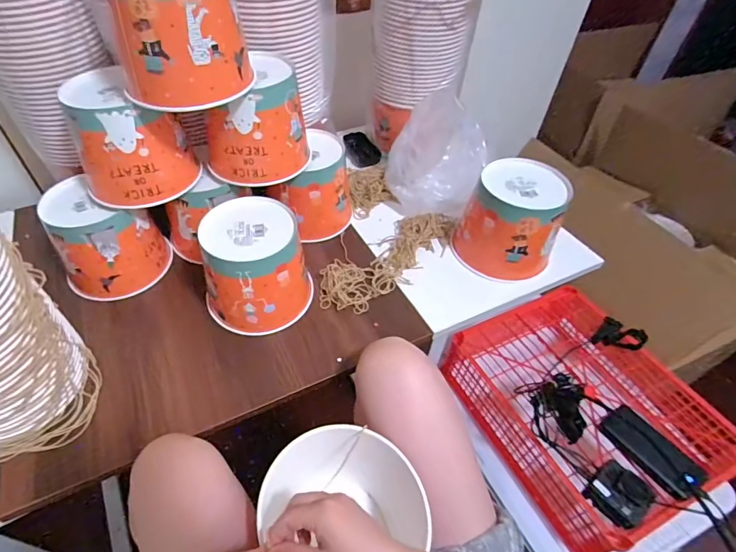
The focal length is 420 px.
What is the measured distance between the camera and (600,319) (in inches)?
39.99

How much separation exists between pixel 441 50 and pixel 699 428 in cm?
90.6

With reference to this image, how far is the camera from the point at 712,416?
0.89 m

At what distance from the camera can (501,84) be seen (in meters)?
1.50

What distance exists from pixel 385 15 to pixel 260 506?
0.75 meters

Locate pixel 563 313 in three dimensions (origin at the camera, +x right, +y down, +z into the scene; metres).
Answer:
(0.484, 0.093, 1.087)

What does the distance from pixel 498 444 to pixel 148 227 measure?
2.743 ft

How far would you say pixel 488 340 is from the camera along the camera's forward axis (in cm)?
96.6

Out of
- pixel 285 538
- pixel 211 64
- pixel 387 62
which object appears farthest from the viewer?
pixel 387 62

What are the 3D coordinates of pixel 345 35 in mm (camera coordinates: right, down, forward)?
(-61, -610, 1049)

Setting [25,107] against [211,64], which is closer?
[211,64]

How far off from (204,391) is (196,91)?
37.1 cm

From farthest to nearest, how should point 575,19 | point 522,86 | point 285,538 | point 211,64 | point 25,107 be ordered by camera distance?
point 522,86
point 575,19
point 25,107
point 211,64
point 285,538

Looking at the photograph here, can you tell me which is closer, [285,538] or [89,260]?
[285,538]

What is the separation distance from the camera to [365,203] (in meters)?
0.79

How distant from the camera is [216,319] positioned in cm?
59.8

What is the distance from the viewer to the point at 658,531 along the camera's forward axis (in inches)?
29.25

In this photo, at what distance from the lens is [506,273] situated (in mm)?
684

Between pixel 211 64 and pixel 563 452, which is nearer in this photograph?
pixel 211 64

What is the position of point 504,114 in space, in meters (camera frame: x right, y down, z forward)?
(0.486, -0.582, 1.548)

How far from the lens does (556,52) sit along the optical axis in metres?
1.25

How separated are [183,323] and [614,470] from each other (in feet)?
2.44

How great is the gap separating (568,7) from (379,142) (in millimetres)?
731
